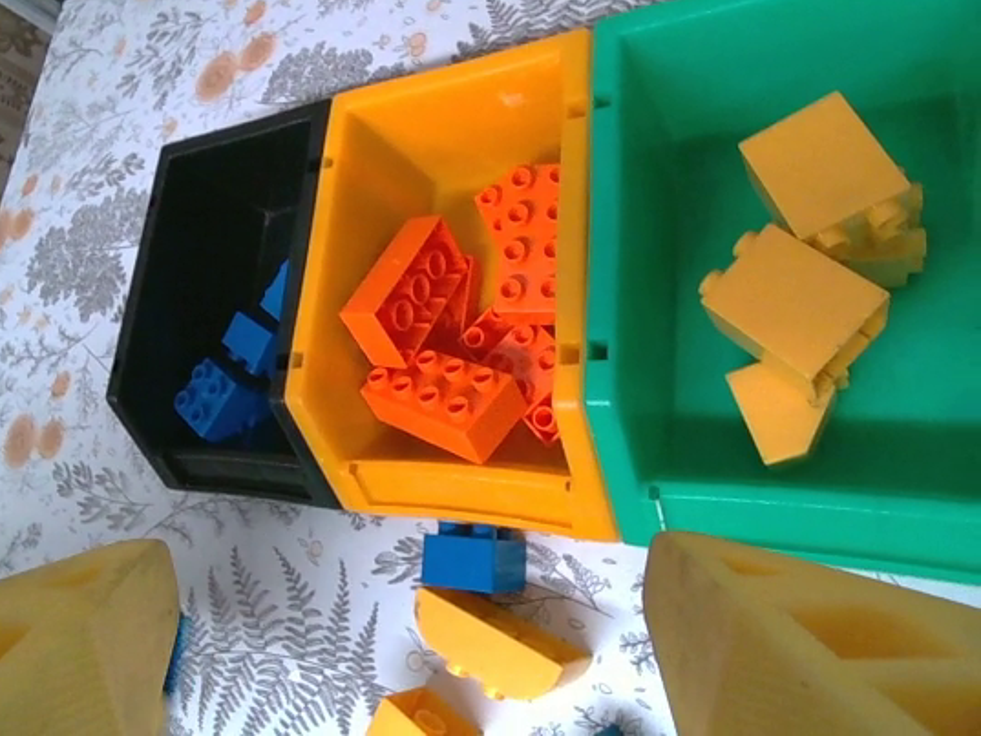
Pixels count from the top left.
Tell me the along-axis distance from the gripper's tips to the blue brick @ (466, 557). Measure in cm. A rough figure will do. Don't use digits.
fourteen centimetres

Tell me the along-axis distance from the gripper's tips to the green bin @ (877, 24). Measure in cm. A rough figure will do. Don't use digits.
seventeen centimetres

Tell me the along-axis distance from the gripper's tips to the orange bin @ (419, 143). Measure in cm. A rough figure will do. Don't use digits.
twenty-six centimetres

Tell me the along-axis distance from the gripper's tips to the yellow-orange lego @ (483, 643). Measure in cm. A rough figure will do. Don't use digits.
eleven centimetres

Should the end effector go left or right so it's aligned with the yellow-orange lego @ (483, 643)?
right

